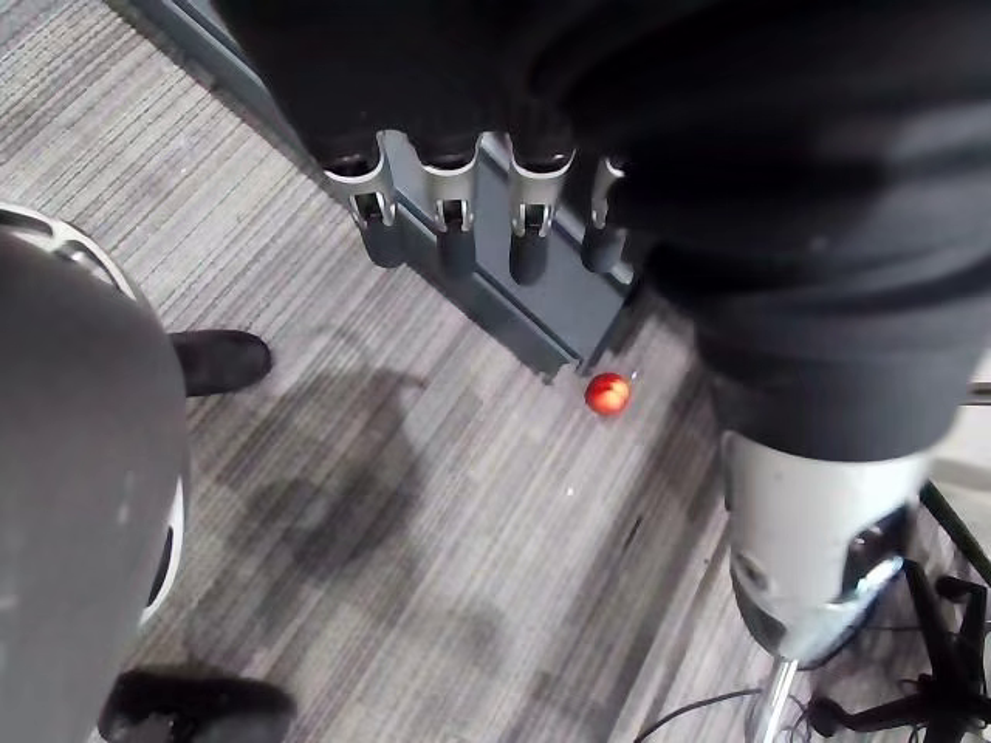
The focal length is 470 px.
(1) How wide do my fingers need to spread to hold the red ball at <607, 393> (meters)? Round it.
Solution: 0.06 meters
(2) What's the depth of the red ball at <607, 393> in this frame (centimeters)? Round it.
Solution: 67 centimeters
